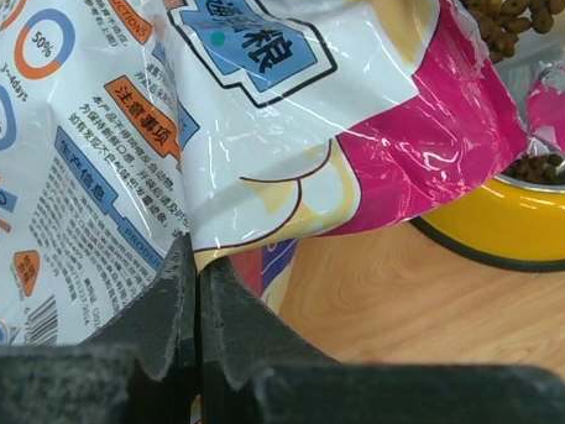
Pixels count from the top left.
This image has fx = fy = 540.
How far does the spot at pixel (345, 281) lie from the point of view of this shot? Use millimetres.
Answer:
381 mm
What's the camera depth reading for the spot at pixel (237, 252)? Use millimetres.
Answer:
128 mm
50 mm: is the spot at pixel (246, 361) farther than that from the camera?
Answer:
Yes
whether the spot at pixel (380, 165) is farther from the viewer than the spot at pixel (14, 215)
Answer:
No
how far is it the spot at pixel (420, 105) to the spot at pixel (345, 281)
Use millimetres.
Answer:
248 mm
